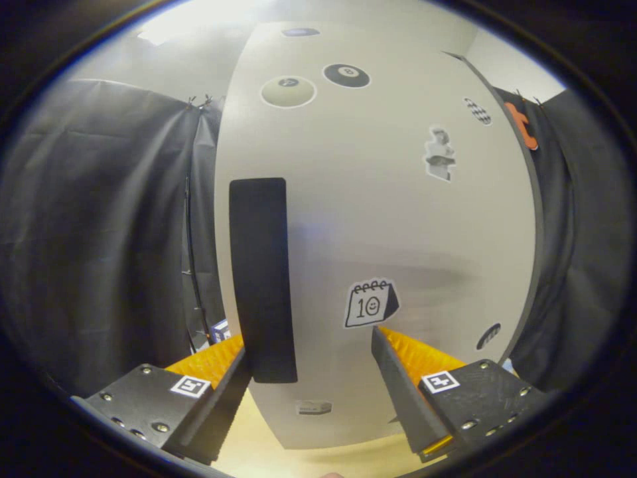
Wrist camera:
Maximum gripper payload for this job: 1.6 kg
Q: What depth does the camera see the point at (173,233) at in millimetres? Number only.
A: 743
Q: Note to self: check how much farther the point at (198,260) is from the camera than the point at (379,253). [millimetres] Number only.
A: 625
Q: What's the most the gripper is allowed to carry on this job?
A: 1.6 kg
Q: Give the depth of the point seen at (219,330) relative to the camera. [millimetres] Number only.
A: 497
Q: How far apart are the point at (371,263) and the point seen at (219,330) in real space, point to point in millimetres? Number only.
A: 535
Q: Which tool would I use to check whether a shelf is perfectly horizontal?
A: A spirit level
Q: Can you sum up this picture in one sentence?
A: A two-fingered gripper is in front of a pale upright panel decorated with stickers and a dark vertical strip, with black curtains on both sides.
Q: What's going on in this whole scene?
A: A wide fisheye view looks past two gripper fingers with orange parts and black-and-white square markers toward a light-coloured upright panel. The panel carries a long dark strip and an assortment of mostly black, white and grey stickers. Dark, wrinkled curtains hang on either side, and a light shines near the top.
